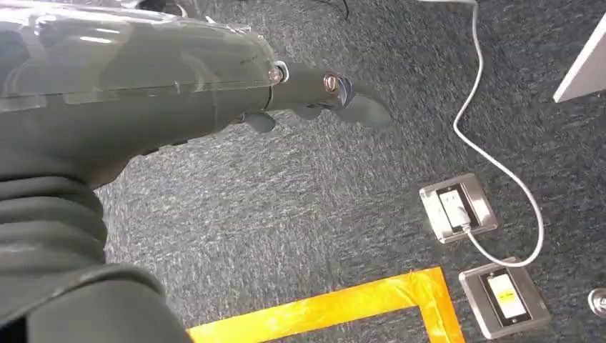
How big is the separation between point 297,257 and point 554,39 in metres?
0.679

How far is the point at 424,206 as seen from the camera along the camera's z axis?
0.581 meters

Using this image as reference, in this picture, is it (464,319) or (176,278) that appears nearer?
(464,319)

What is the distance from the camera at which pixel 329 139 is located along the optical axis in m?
0.666

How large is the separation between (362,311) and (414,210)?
213 millimetres

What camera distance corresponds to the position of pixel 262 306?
612mm

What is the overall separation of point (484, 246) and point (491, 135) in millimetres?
212

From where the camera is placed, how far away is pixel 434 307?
21.04 inches

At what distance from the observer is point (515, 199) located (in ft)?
1.800

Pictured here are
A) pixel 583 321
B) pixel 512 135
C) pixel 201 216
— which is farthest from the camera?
pixel 201 216

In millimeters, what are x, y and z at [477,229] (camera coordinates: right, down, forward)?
(305, 102, 547)

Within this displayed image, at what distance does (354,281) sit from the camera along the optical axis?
0.580m

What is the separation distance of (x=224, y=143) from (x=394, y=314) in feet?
1.680

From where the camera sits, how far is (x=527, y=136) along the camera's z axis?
0.572 metres

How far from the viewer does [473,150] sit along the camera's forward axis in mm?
589

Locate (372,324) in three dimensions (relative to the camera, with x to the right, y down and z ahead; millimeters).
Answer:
(117, 276, 553)

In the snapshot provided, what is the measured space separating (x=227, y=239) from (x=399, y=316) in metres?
0.375

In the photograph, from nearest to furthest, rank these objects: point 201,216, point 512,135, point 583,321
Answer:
point 583,321
point 512,135
point 201,216

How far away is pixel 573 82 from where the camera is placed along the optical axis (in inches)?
19.49

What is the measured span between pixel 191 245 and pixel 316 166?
1.083ft

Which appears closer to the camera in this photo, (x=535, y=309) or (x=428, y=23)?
(x=535, y=309)

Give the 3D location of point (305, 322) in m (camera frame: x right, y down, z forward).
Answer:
(-0.005, 0.287, 0.584)
